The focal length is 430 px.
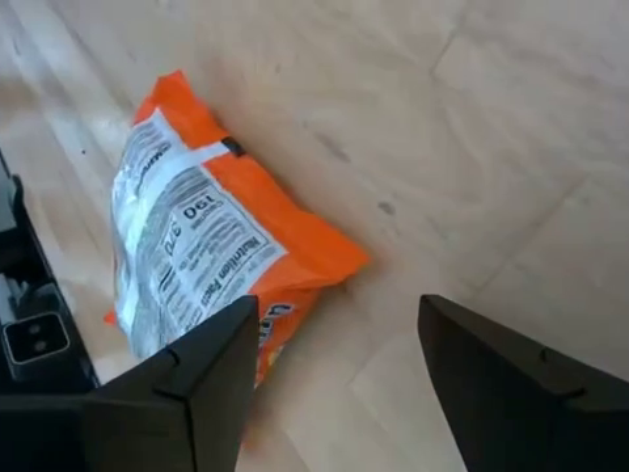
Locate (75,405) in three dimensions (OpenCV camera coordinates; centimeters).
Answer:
(-2.0, 1.4, 3.4)

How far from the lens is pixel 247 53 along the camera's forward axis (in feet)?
0.51

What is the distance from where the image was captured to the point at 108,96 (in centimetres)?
24.9

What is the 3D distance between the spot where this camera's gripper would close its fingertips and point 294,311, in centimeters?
2.2

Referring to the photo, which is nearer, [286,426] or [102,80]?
[286,426]

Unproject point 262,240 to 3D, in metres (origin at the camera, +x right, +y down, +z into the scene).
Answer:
(-0.015, 0.001, 0.125)

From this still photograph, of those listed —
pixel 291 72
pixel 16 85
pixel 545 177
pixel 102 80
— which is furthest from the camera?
pixel 16 85

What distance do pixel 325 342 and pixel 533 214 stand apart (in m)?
0.08

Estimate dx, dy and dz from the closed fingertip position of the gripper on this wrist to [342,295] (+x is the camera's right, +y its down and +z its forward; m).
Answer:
(0.003, 0.000, 0.029)

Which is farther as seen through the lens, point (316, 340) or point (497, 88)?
point (316, 340)

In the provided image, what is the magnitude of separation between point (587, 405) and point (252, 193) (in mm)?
106

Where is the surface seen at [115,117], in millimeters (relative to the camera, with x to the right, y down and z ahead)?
(-118, -70, 245)

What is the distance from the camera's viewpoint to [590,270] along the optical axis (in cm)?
8.9

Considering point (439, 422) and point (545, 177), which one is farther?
point (439, 422)

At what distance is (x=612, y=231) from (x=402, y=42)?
0.07 m

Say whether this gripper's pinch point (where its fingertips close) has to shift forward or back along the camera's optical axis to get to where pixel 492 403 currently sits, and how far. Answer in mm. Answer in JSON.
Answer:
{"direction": "back", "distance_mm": 35}

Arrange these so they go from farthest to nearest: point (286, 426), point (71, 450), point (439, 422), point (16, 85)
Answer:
point (16, 85), point (286, 426), point (439, 422), point (71, 450)

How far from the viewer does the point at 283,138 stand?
0.15 meters

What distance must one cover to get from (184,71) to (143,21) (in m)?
0.05

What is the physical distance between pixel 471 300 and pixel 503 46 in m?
0.06

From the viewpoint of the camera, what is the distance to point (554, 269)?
0.09 meters

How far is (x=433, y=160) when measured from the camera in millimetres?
110

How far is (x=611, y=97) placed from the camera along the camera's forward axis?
83 millimetres

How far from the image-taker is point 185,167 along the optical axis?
147 mm

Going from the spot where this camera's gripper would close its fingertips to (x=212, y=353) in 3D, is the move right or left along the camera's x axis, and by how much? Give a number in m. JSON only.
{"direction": "left", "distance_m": 0.023}

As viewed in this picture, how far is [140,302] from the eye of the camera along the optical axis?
16.3cm
